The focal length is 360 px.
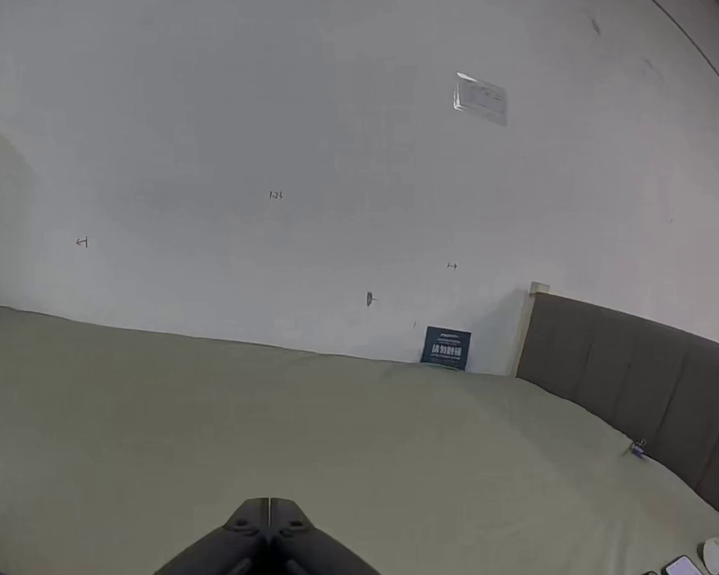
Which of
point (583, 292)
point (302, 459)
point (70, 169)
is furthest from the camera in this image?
point (583, 292)

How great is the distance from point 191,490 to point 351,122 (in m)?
1.106

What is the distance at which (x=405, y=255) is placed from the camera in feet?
3.847

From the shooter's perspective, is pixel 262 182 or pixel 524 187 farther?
pixel 524 187

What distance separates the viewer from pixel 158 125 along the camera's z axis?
3.158 ft

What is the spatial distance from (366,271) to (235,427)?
0.738m

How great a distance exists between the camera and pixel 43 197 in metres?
0.880

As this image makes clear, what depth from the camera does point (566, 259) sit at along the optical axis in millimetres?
1323

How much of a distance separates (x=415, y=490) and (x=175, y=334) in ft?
2.803

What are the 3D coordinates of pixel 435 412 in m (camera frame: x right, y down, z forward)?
(0.172, 0.261, 0.732)

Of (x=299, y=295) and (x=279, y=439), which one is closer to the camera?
(x=279, y=439)

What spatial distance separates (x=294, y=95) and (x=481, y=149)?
0.657m

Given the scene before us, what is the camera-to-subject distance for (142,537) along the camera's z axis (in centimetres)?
23.0

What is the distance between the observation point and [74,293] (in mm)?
934

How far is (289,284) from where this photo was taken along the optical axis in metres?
1.097

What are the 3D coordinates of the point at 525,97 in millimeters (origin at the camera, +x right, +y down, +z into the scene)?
(690, -759, 1234)

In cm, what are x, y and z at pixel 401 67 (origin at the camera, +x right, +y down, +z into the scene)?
(18.5, -76.8, 112.1)

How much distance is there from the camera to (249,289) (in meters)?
1.070

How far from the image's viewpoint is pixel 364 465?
46.8 cm

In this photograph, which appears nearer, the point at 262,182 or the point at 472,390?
the point at 472,390

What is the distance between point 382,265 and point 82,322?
100.5 cm

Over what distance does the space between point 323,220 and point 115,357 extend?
723 mm

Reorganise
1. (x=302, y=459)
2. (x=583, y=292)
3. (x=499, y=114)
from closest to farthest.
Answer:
(x=302, y=459) → (x=499, y=114) → (x=583, y=292)
